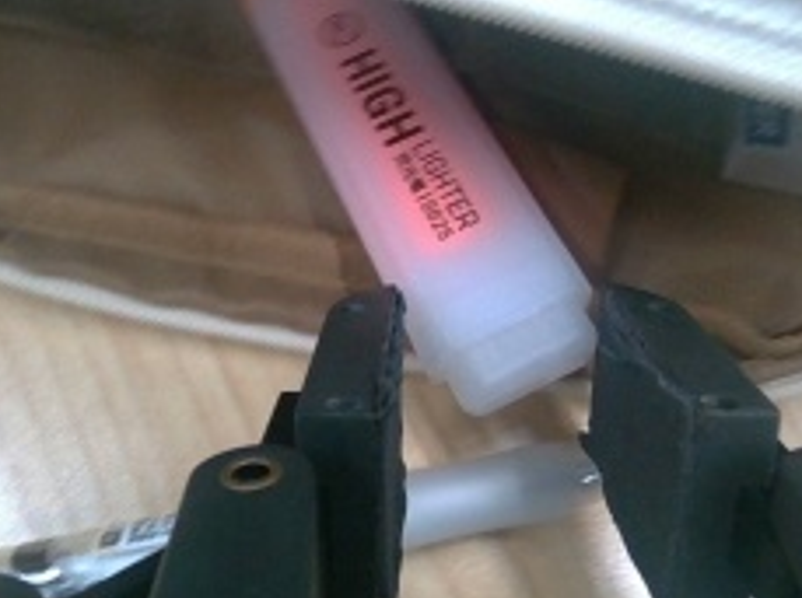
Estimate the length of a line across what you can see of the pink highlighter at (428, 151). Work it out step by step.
True size ≈ 2.2 cm
Edge pixels: (341, 196), (484, 123)
Size in pixels = √((484 − 341)² + (196 − 123)²) = 161 px
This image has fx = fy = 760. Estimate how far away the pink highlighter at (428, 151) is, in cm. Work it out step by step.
Distance = focal length × true size ÷ size in pixels = 760 × 2.2 ÷ 161 = 10.4 cm
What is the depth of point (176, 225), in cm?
13.1
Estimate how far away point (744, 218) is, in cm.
13.1
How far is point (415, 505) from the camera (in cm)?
11.0
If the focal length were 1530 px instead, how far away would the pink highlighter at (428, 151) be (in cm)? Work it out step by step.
Distance = focal length × true size ÷ size in pixels = 1530 × 2.2 ÷ 161 = 20.9 cm
